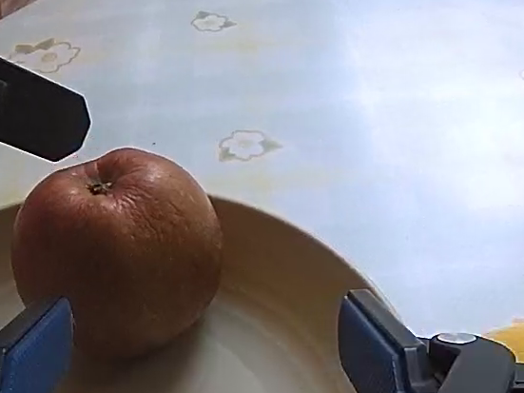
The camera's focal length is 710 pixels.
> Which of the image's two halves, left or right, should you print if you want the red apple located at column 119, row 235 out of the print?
Right.
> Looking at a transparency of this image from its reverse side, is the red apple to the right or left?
Right.
